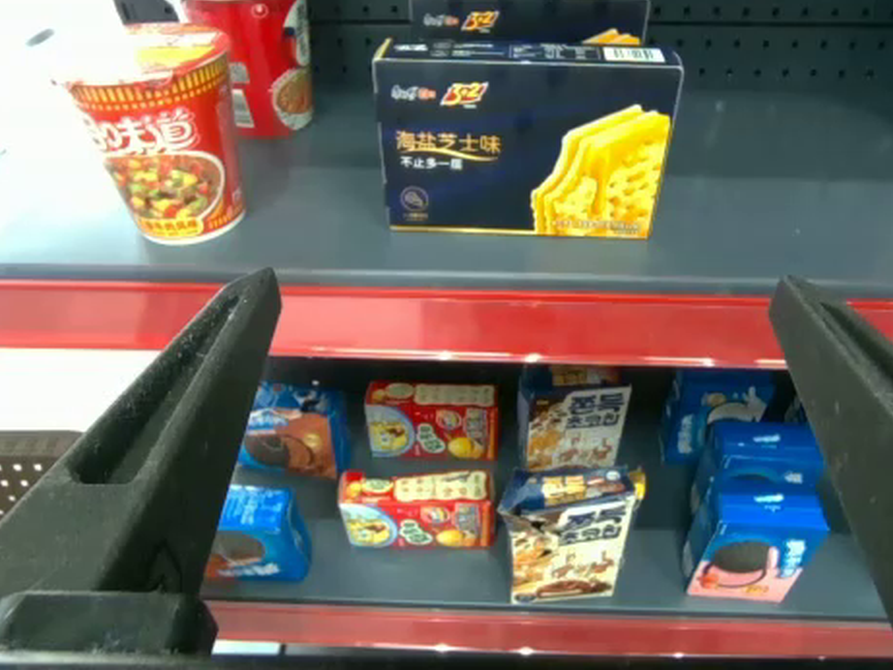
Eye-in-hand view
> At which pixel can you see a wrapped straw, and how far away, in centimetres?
This image doesn't seem to have a wrapped straw in it.
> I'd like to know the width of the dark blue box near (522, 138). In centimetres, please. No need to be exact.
roughly 10 cm
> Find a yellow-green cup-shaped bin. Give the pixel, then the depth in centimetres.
I'd need a view that shows the yellow-green cup-shaped bin, and this one doesn't.
